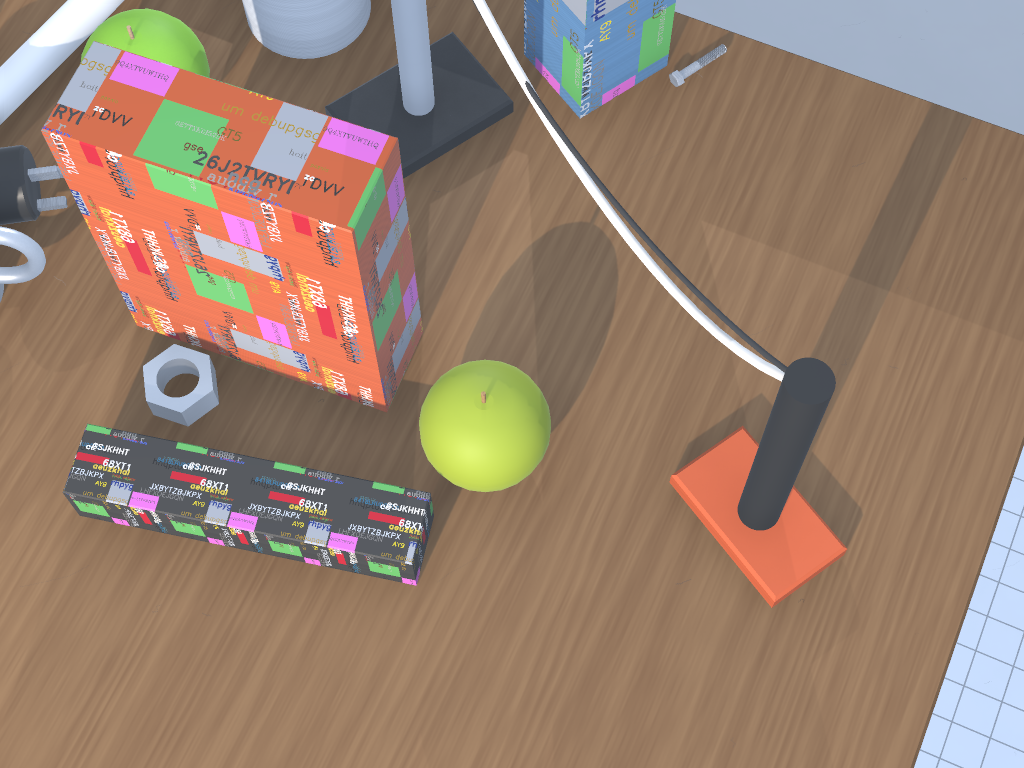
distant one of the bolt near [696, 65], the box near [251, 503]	bolt
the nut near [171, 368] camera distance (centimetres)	92.9
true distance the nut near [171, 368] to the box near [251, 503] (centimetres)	11.4
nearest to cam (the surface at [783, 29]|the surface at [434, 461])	surface at [434, 461]
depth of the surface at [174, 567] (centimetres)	89.0
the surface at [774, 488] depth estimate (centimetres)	82.1
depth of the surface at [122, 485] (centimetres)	86.9
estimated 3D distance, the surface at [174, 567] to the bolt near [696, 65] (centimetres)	45.2
